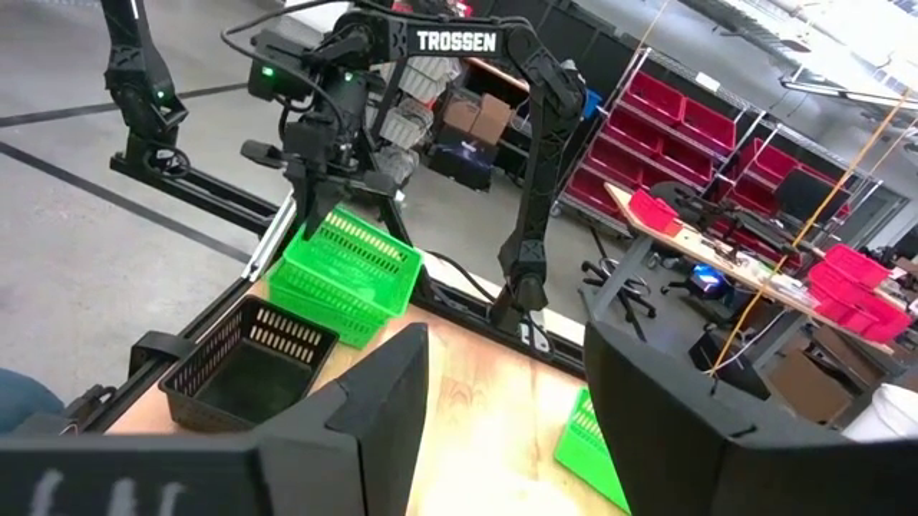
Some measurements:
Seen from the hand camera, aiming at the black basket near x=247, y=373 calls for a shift down.
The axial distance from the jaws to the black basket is 31.1 cm.
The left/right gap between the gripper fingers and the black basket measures 23.1 cm left.
